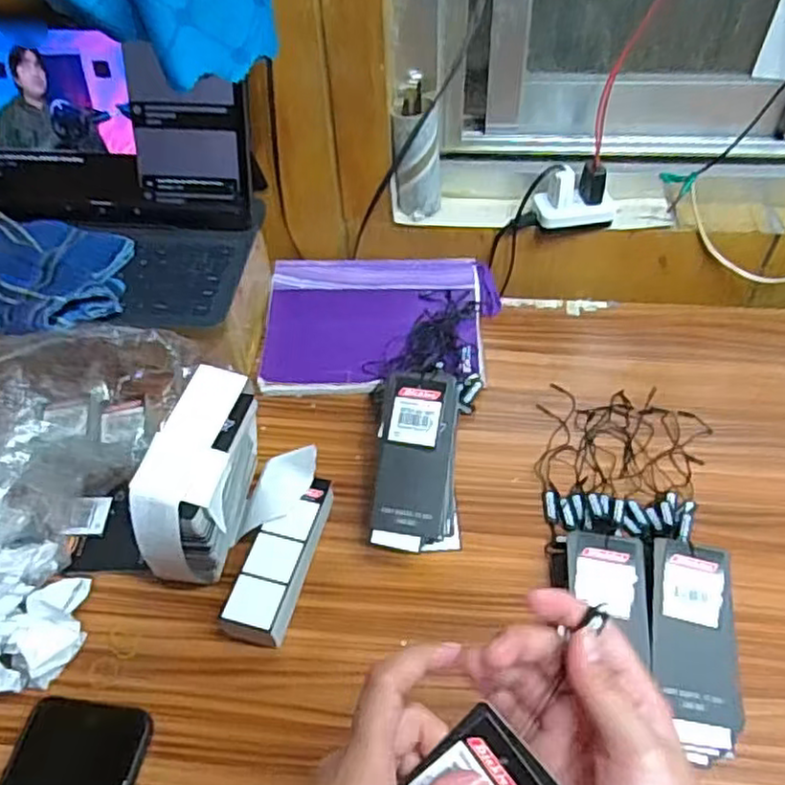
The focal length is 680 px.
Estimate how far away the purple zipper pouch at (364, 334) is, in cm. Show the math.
Opposite edges: (267, 310), (500, 307)
True size ≈ 22.0 cm
Apparent size = √((500 - 267)² + (310 - 307)²) = 233 px
Depth = focal length × true size / apparent size = 680 × 22.0 / 233 = 64.2 cm
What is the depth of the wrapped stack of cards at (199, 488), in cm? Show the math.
Opposite edges: (219, 367), (166, 580)
True size ≈ 15.8 cm
Apparent size = √((219 - 166)² + (580 - 367)²) = 219 px
Depth = focal length × true size / apparent size = 680 × 15.8 / 219 = 49.1 cm
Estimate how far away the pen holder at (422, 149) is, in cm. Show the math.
Opposite edges: (414, 69), (417, 222)
True size ≈ 14.2 cm
Apparent size = √((417 - 414)² + (222 - 69)²) = 153 px
Depth = focal length × true size / apparent size = 680 × 14.2 / 153 = 63.1 cm
